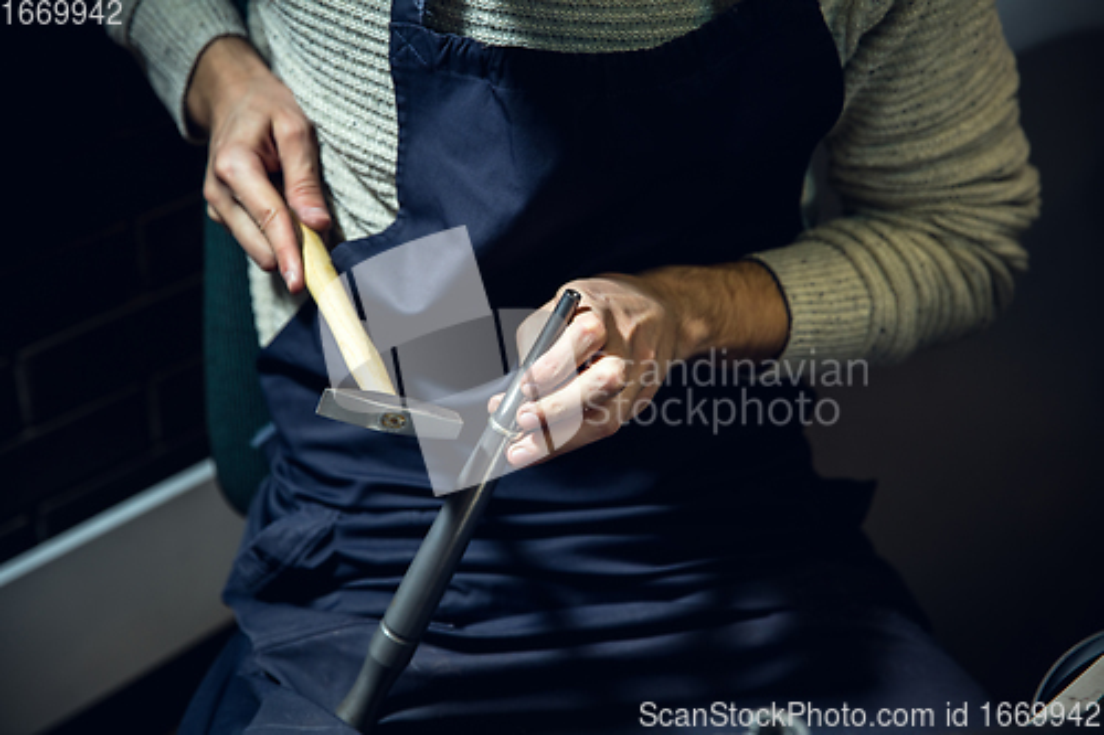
A grasp on the wooden tool handle requires a jaw opening of about 2 cm.
A gripper closing on the metal tool at pixel (444, 546) needs an opening of about 3 cm.
The metal tool at pixel (444, 546) is at a depth of 88 cm.
